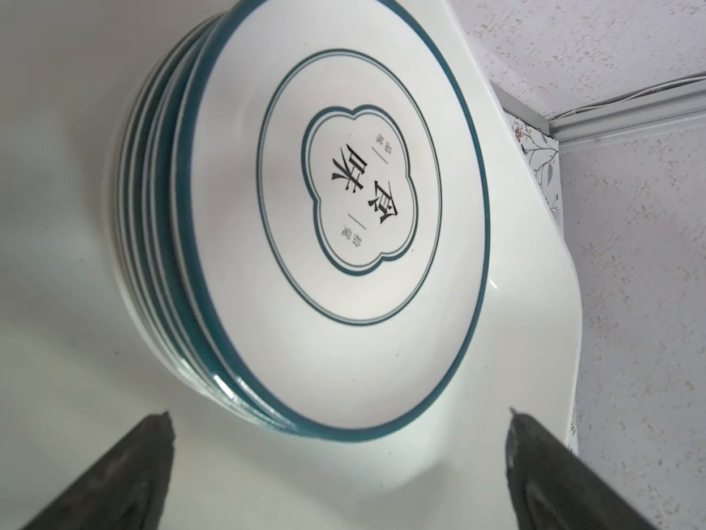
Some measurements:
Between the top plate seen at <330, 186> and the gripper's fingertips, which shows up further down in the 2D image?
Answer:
the gripper's fingertips
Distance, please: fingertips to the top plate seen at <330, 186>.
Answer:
0.090 meters
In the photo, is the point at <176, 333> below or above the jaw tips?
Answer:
above
